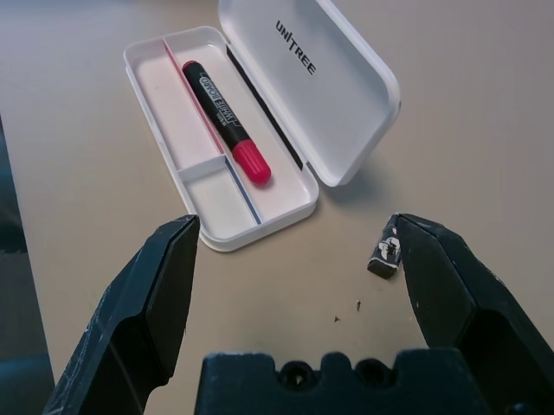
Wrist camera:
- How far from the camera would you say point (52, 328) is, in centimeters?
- 19.0 centimeters, roughly.
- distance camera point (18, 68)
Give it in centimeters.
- The camera is 27.9 centimeters from point (18, 68).
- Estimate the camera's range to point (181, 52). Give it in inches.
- Somewhere near 11.9 inches.
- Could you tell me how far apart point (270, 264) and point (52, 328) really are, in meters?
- Approximately 0.130 meters.
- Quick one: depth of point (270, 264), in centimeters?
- 21.9 centimeters or so.
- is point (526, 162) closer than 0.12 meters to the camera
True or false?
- false
